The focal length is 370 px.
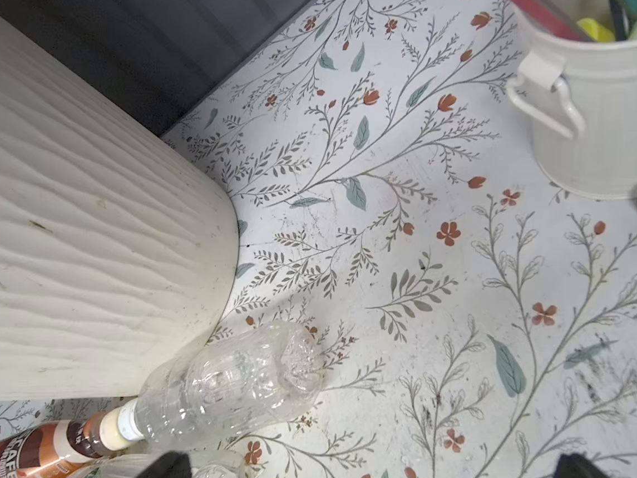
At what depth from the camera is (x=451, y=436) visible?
0.206 m

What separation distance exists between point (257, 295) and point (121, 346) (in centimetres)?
10.3

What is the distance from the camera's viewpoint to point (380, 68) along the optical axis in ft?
1.131

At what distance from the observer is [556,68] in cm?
14.2

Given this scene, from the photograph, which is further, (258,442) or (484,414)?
(258,442)

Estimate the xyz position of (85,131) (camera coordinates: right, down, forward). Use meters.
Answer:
(-0.145, -0.063, 0.267)

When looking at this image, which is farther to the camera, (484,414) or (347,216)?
(347,216)

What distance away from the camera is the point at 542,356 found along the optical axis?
19.3cm

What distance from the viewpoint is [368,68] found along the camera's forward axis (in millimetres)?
354

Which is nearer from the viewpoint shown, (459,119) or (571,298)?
(571,298)

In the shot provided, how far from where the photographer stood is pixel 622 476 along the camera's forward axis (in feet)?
0.512

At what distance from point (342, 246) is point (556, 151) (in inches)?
6.42

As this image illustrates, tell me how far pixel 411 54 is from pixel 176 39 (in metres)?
0.295

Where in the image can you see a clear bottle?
[233,385]

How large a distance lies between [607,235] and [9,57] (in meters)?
0.354

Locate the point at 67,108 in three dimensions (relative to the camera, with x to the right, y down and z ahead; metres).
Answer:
(-0.152, -0.075, 0.262)

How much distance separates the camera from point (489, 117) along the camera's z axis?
264mm

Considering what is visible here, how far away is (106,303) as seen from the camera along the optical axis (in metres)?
0.270
